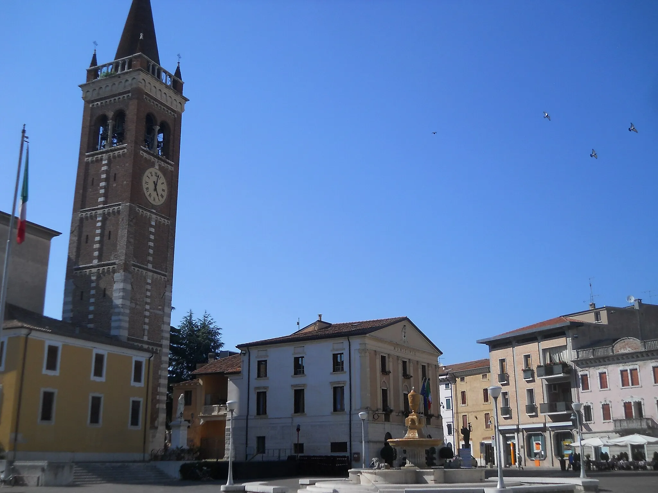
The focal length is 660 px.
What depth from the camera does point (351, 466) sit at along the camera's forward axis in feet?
148

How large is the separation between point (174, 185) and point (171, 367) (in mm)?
24736

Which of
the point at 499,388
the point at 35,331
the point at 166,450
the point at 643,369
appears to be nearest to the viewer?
the point at 499,388

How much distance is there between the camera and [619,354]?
163ft

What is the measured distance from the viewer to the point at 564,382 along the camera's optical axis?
180ft

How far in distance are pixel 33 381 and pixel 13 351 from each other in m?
1.82

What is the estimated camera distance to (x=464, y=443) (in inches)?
2697

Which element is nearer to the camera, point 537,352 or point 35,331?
point 35,331

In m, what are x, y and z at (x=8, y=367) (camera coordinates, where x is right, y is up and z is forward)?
(-15.87, -5.99, 32.84)

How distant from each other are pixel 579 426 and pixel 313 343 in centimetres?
2402

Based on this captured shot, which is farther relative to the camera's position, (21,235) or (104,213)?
(104,213)

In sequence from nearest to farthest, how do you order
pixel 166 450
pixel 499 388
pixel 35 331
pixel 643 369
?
1. pixel 499 388
2. pixel 35 331
3. pixel 166 450
4. pixel 643 369

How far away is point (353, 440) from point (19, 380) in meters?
22.8

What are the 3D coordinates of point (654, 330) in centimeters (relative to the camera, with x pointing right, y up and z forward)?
(2739, -705, 5584)

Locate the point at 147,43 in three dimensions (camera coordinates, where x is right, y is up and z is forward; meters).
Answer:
(-14.67, 16.47, 53.66)

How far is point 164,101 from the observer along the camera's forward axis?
176 ft

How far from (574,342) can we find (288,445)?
24.4 meters

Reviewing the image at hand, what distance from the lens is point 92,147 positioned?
51.4 m

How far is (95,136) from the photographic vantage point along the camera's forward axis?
51.9 m

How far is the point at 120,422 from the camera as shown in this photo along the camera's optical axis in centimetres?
3856

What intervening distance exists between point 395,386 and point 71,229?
2732cm

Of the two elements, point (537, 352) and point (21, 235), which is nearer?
point (21, 235)

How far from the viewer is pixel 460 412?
72312 mm
